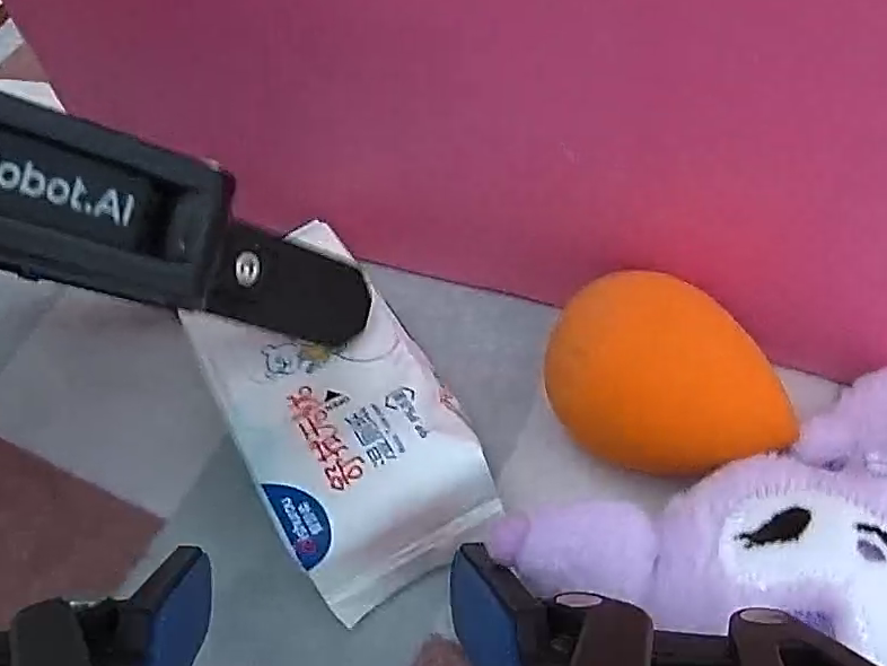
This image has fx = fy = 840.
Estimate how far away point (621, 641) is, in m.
0.084
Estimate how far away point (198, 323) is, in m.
0.194
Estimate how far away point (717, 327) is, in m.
0.151
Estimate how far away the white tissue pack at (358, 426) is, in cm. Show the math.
True span ≈ 4.3 cm
Opposite edges: (250, 478), (443, 386)
Span in pixels = √((443 - 250)² + (478 - 386)²) = 214 px
Depth = focal length × true span / span in pixels = 840 × 4.3 / 214 = 16.9 cm
